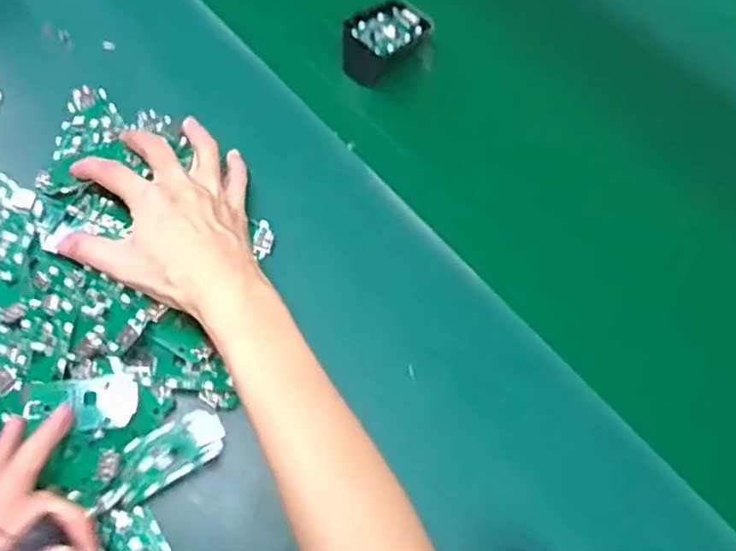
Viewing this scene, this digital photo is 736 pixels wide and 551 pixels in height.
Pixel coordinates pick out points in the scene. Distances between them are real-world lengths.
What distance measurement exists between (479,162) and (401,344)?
0.528 meters

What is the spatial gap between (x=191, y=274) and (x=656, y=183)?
637 mm

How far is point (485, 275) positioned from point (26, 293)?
2.095 feet

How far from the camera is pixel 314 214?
46.0cm

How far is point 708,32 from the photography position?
795 mm

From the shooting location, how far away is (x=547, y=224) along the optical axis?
35.31 inches

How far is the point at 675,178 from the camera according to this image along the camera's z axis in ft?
2.698

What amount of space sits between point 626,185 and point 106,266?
25.74 inches

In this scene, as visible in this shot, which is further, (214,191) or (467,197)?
(467,197)

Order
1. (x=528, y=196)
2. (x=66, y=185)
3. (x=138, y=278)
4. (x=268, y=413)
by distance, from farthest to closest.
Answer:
(x=528, y=196)
(x=66, y=185)
(x=138, y=278)
(x=268, y=413)

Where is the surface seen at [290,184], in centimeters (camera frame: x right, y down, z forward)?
(-5.5, -6.2, 46.6)

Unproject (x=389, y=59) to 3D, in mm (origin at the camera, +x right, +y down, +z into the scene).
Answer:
(12, -155, 499)

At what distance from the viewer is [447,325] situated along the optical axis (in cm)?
44.7

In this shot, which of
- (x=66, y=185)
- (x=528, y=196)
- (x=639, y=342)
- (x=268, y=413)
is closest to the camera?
(x=268, y=413)

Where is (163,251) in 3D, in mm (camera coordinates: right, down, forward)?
(-117, -13, 375)

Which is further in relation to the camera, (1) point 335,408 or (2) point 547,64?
(2) point 547,64

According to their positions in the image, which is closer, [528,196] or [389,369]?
[389,369]

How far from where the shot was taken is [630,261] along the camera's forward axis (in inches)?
33.29

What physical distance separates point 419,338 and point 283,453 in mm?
155

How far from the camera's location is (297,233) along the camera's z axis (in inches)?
18.12

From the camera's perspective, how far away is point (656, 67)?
2.720 ft

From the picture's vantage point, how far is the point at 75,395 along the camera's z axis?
380 mm

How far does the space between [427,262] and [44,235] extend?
0.833 feet
